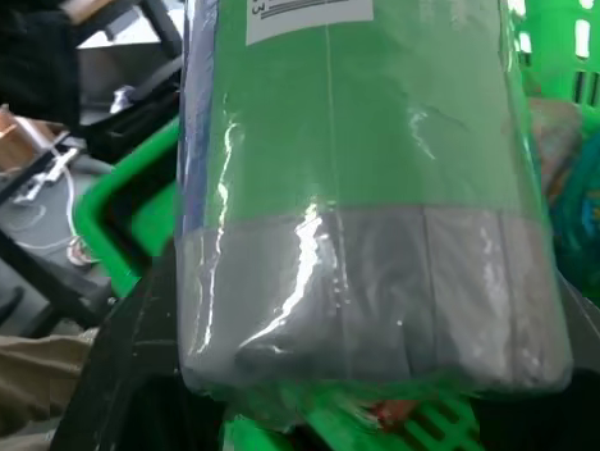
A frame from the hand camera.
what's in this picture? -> a green and grey item wrapped in shiny clear plastic is seen up close, with bright green plastic baskets around it.
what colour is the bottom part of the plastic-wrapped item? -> grey
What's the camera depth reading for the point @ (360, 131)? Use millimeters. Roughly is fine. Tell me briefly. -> I'd say 59 millimeters.
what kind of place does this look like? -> it looks like a cluttered indoor workspace with plastic baskets, a grey floor and some cables lying around.
